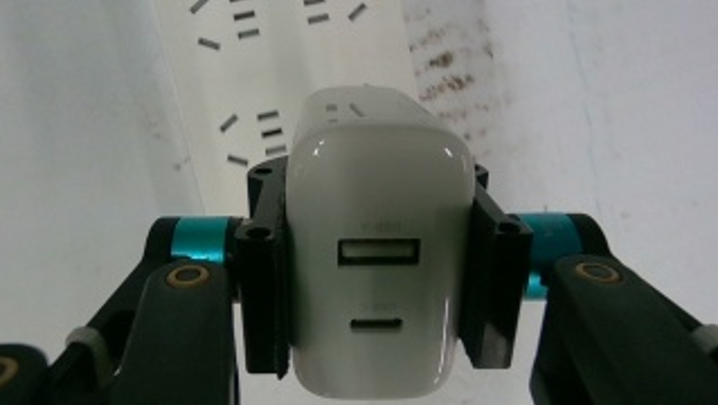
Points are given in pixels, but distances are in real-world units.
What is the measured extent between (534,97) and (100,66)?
18.2 cm

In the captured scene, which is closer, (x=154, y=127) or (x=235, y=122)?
(x=235, y=122)

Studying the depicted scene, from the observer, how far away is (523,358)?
0.780 ft

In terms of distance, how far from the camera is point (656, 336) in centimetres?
6.5

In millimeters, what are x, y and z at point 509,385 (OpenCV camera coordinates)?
(71, 87, 239)

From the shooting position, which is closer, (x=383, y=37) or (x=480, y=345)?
(x=480, y=345)

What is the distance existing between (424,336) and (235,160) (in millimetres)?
105

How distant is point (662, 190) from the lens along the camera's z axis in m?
0.237

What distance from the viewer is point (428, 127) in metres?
0.086

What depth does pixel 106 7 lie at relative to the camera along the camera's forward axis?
182 millimetres

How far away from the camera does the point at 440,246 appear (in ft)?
0.295

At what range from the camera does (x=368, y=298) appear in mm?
91

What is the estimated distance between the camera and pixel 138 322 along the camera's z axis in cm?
6.2

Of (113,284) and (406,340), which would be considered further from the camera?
(113,284)

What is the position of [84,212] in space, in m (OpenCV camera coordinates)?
(-0.114, 0.004, 0.193)

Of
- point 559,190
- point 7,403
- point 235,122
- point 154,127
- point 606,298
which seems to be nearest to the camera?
point 7,403

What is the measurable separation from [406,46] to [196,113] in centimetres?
7.9

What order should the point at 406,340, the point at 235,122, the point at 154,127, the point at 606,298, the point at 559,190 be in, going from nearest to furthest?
1. the point at 606,298
2. the point at 406,340
3. the point at 235,122
4. the point at 154,127
5. the point at 559,190

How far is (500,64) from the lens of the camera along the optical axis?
0.702 feet

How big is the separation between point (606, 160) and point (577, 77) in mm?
40

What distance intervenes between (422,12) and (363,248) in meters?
0.147

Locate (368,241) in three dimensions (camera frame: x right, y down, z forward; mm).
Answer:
(1, 7, 88)

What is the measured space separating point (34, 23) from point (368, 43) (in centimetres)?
13.0
